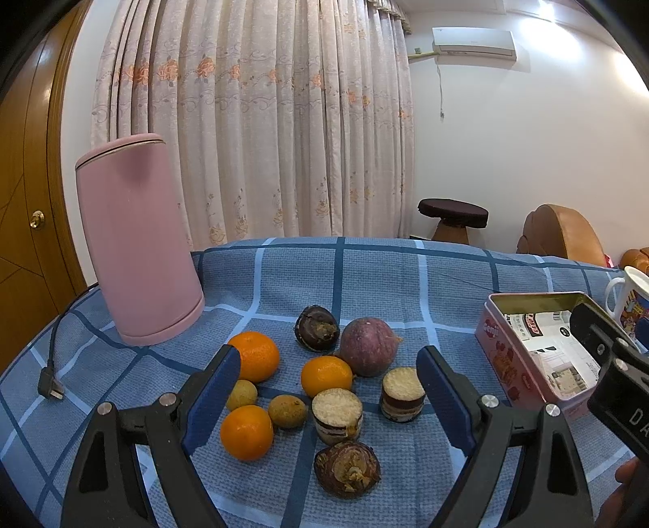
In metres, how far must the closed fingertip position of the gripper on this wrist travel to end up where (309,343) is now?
0.097

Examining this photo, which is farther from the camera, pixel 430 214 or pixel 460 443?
pixel 430 214

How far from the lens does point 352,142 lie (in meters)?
1.456

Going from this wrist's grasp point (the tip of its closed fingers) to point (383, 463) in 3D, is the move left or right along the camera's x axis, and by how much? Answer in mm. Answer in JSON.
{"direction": "right", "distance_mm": 38}

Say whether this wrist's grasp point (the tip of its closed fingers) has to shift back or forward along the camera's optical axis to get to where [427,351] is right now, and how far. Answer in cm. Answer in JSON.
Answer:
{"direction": "back", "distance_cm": 2.9}

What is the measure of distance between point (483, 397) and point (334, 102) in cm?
151.6

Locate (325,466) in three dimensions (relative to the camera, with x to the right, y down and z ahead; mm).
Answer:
(0, 108, 115)

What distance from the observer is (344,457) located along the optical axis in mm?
118

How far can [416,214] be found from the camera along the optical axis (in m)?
2.434

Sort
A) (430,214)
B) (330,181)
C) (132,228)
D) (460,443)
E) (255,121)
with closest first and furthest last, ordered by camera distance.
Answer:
(460,443) < (132,228) < (255,121) < (330,181) < (430,214)

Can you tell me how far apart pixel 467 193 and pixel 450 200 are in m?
0.284

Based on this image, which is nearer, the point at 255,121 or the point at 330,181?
the point at 255,121

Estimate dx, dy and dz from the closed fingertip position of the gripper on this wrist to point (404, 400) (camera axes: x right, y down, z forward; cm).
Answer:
(5.2, 4.5, 1.6)

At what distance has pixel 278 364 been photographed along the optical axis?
0.200 metres

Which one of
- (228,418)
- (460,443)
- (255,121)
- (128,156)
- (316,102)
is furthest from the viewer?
(316,102)

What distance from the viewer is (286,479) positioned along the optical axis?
12.0 cm

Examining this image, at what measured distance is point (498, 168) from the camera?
1.763 meters

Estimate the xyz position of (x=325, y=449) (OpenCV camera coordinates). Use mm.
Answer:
(-1, 105, 129)

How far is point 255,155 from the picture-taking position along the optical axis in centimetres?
99.8

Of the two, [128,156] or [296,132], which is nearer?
[128,156]

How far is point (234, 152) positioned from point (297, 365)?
97.8 centimetres

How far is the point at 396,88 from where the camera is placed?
1.630 meters

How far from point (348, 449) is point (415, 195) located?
262.8 centimetres

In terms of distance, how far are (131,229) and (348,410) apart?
251 millimetres

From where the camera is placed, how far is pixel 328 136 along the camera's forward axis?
4.097ft

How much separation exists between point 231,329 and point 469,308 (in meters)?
0.280

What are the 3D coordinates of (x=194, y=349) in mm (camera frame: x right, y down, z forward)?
(-138, 73, 229)
